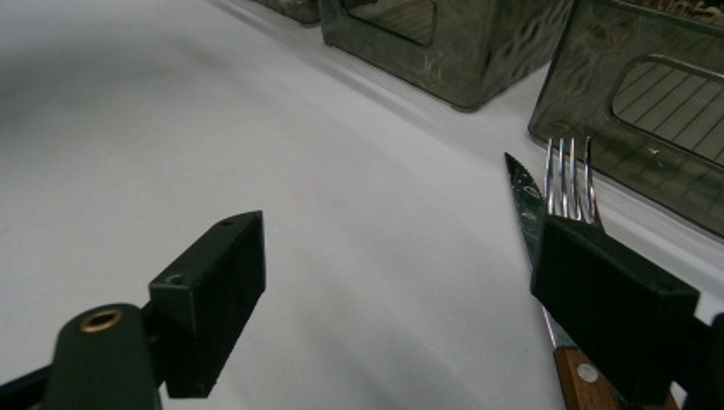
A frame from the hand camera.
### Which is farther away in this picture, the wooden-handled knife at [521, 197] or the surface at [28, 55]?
surface at [28, 55]

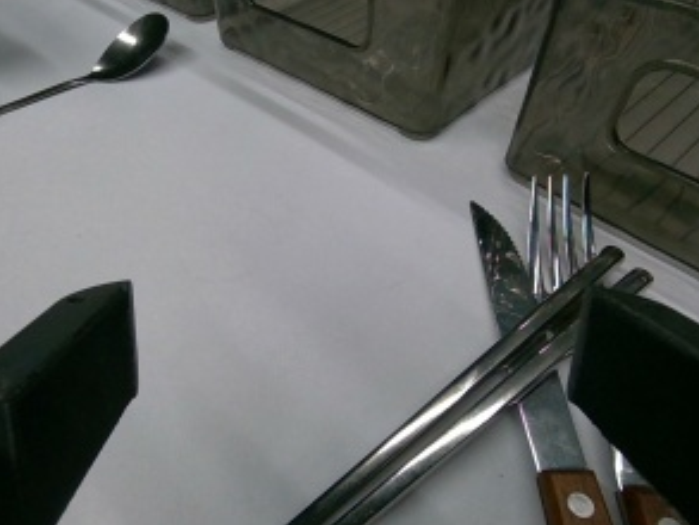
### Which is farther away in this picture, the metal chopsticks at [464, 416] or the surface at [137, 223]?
surface at [137, 223]

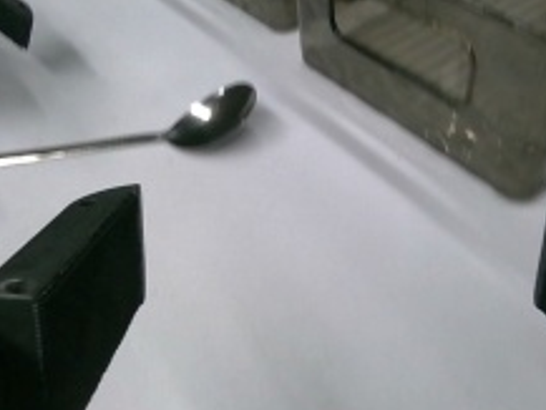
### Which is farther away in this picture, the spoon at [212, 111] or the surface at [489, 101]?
spoon at [212, 111]

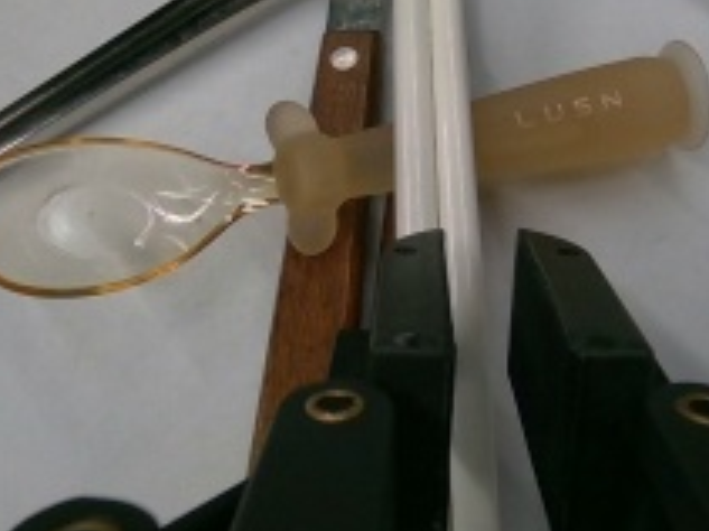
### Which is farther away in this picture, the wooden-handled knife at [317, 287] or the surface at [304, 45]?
surface at [304, 45]

